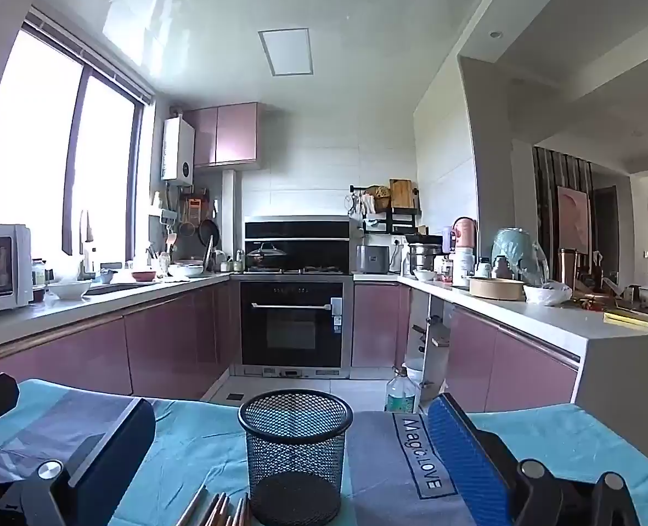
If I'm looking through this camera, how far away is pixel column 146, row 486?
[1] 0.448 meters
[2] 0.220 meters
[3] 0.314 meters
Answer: 2
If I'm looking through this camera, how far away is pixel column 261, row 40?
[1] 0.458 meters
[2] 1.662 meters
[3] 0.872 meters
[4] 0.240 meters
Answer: 2
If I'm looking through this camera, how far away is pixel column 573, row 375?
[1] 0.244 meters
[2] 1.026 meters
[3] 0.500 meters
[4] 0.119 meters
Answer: 3
